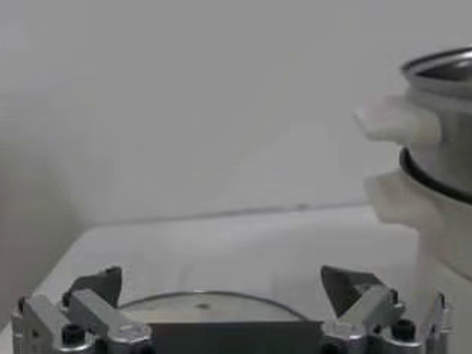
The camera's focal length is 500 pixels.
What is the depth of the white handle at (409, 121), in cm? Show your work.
Real size ≈ 5.3 cm
Edges: (357, 121), (439, 121)
Apparent size = 439 − 357 = 82 px
Distance from the camera = focal length × real size / apparent size = 500 × 5.3 / 82 = 32.3 cm
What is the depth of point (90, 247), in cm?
68.0
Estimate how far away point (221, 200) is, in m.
0.72
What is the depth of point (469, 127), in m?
0.29
